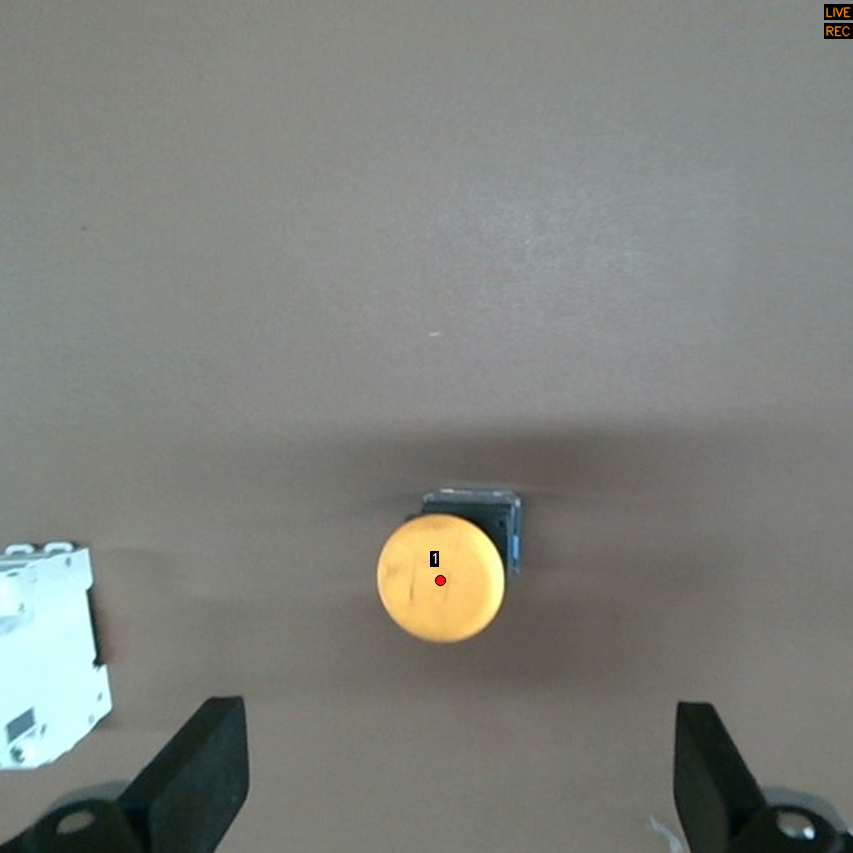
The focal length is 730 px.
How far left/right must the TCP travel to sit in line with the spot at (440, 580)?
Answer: left by 11 millimetres
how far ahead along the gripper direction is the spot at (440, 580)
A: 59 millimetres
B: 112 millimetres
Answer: A: 59 millimetres
